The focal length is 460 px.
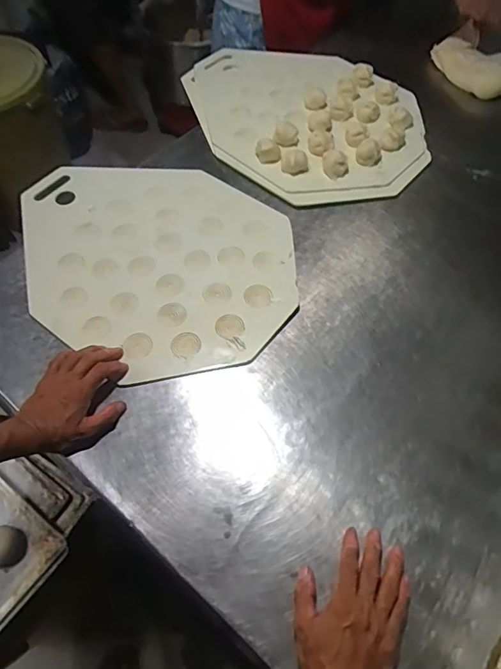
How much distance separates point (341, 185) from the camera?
831 millimetres

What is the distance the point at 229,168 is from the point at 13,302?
444mm

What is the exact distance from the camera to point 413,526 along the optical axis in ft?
1.825

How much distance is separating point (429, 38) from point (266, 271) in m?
0.769

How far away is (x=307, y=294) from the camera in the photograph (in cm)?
73.1

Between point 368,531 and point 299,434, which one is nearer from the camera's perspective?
point 368,531

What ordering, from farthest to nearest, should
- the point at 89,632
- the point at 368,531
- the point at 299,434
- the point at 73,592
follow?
the point at 89,632 > the point at 73,592 > the point at 299,434 > the point at 368,531

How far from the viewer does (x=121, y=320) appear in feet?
2.257

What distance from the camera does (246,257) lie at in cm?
75.0

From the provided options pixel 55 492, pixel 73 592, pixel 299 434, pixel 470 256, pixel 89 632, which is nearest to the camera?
pixel 299 434

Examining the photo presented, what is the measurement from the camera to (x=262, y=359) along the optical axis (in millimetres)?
664

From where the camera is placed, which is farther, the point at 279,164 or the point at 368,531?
the point at 279,164

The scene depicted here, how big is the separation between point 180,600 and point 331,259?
82.0cm

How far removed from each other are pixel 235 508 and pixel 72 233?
51.4 centimetres

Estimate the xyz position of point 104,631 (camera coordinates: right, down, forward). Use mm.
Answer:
(-329, 670, 1046)

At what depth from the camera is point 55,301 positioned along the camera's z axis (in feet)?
2.296

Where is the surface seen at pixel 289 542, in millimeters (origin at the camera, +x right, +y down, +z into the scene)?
(46, 244, 547)

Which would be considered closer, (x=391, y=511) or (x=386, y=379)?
(x=391, y=511)

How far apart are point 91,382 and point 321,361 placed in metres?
0.318

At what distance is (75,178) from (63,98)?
944 mm

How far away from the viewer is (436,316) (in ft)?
2.331

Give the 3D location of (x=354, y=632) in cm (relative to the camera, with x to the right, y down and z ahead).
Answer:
(10.6, 30.1, 46.9)

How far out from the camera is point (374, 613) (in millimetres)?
483
